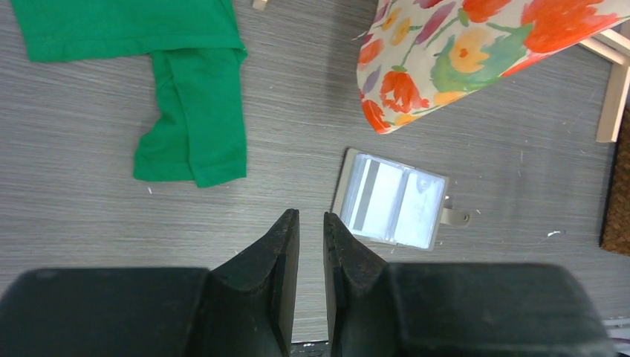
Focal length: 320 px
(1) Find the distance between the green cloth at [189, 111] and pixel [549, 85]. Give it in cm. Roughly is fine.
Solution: ~52 centimeters.
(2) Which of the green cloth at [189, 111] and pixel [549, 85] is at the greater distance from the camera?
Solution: Pixel [549, 85].
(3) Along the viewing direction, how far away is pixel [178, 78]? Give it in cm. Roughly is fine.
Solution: ~30 centimeters.
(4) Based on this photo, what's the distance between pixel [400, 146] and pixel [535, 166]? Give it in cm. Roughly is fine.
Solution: ~25 centimeters.
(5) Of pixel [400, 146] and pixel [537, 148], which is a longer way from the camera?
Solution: Pixel [537, 148].
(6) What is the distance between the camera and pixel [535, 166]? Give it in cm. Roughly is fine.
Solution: ~49 centimeters.
